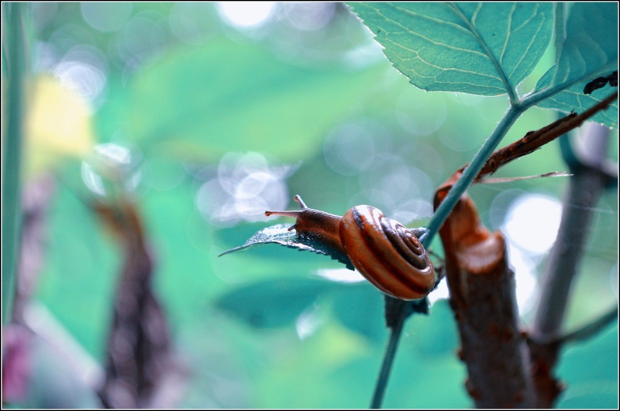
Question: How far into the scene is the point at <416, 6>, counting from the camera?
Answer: It's about 0.130 m away.

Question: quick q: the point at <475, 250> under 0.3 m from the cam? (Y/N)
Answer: Y

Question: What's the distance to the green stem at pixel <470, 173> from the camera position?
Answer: Roughly 0.135 m.

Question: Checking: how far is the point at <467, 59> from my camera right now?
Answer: Somewhere near 0.136 m.

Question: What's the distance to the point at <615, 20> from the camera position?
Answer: Somewhere near 0.123 m.

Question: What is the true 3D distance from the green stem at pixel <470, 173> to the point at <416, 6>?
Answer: Just about 0.031 m.

